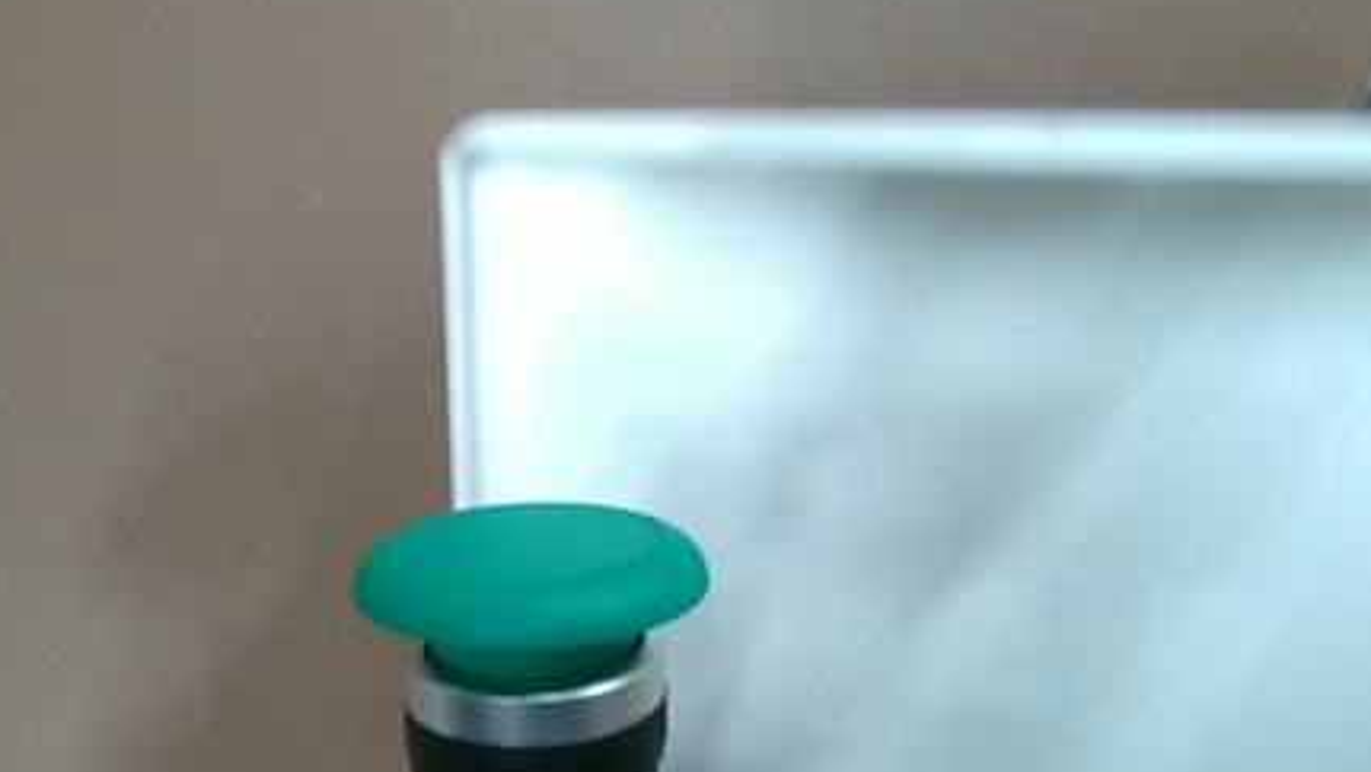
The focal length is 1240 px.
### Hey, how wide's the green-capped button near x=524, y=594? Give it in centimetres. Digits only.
3.6

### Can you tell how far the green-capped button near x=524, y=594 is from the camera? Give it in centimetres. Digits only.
12.4

